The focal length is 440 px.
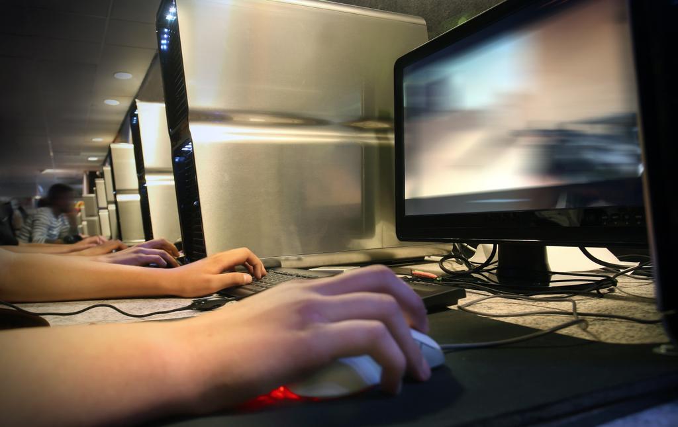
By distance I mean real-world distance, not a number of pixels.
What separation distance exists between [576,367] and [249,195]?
66 cm

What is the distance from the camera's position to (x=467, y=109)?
2.18 feet

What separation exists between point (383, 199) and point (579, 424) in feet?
2.49

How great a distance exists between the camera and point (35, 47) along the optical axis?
334cm

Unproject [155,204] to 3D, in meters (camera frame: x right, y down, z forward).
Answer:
(-0.58, -0.03, 1.40)

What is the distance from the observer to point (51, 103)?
4.74 meters

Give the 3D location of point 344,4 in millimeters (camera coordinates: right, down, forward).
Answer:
(12, -454, 963)

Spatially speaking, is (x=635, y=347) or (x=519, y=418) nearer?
(x=519, y=418)

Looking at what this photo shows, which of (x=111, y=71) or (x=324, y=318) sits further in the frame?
(x=111, y=71)

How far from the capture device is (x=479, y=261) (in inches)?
36.5

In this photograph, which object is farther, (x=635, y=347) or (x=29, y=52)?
(x=29, y=52)

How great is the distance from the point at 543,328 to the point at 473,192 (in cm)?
28

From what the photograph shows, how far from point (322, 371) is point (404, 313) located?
0.26ft

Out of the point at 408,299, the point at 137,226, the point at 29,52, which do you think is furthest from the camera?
the point at 29,52

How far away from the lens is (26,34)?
3.11 m

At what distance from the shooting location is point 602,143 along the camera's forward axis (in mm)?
478

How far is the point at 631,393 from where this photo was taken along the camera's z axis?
0.82 ft

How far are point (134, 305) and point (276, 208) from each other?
316 millimetres

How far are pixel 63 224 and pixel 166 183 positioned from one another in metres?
3.56

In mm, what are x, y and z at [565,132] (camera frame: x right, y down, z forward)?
(264, -94, 515)

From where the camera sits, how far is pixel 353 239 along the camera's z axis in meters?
0.94

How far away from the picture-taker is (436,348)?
11.4 inches

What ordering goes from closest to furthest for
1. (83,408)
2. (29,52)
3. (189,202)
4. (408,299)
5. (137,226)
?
(83,408) < (408,299) < (189,202) < (137,226) < (29,52)
